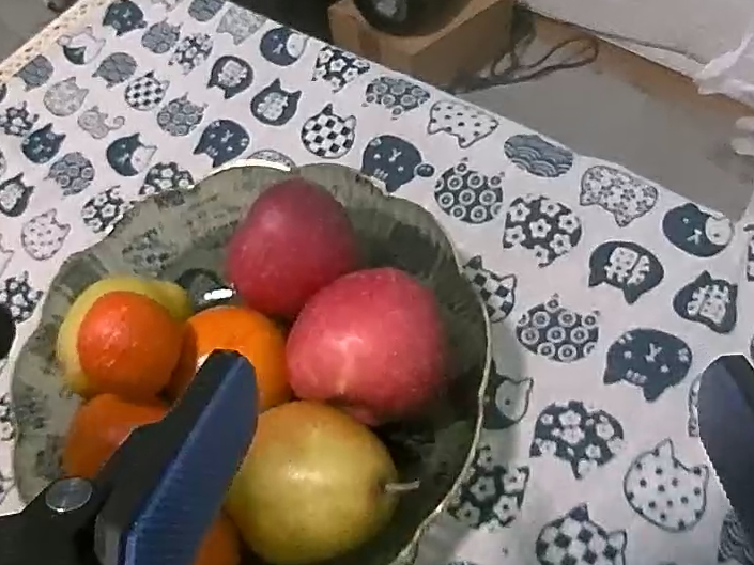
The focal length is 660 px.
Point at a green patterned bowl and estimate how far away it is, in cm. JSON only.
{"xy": [173, 236], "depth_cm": 36.8}
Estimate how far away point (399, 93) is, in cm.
41.0
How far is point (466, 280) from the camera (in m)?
0.292
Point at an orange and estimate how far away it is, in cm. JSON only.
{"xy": [103, 419], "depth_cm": 24.1}
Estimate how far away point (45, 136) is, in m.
0.437
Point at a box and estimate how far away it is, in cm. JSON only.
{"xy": [452, 52], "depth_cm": 91.1}
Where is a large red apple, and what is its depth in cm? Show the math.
Pixel: (370, 347)
Edge pixels: (348, 274), (383, 422)
Span in the image = sqrt((383 - 348)^2 + (422 - 274)^2) = 152 px
True span ≈ 6.4 cm
Depth = focal length * true span / span in the image = 660 * 6.4 / 152 = 27.8 cm
